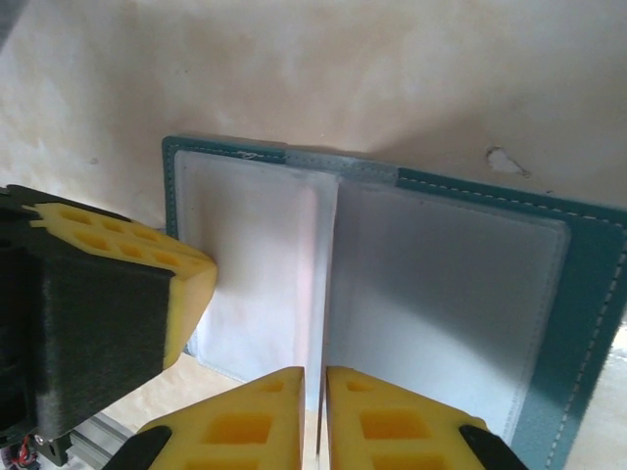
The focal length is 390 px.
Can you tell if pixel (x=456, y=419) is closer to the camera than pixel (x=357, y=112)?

yes

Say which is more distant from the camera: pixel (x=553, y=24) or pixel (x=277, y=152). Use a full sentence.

In this photo, of pixel (x=553, y=24) and pixel (x=277, y=152), the more distant one is pixel (x=277, y=152).

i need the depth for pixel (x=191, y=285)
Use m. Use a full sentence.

Relative to the camera, pixel (x=191, y=285) sits at a depth of 0.123 meters.

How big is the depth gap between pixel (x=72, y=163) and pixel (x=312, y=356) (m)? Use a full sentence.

The difference in camera distance, pixel (x=72, y=163) minus pixel (x=312, y=356), is 0.052 meters.

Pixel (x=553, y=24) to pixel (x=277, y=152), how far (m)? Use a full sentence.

distance from pixel (x=553, y=24) to pixel (x=277, y=152) is roughly 0.083 meters

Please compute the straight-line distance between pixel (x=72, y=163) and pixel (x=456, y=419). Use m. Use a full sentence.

Going straight from pixel (x=72, y=163) to pixel (x=456, y=419) covers 0.209 meters.

